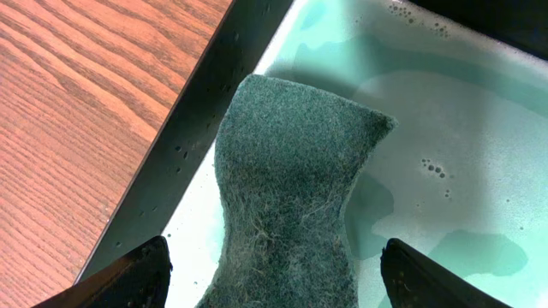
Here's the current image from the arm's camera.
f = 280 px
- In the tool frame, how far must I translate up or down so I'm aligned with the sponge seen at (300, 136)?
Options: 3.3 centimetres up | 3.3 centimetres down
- 3.3 centimetres up
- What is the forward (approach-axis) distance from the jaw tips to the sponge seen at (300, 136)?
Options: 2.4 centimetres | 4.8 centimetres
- 2.4 centimetres
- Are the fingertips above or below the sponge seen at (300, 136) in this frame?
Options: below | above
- below
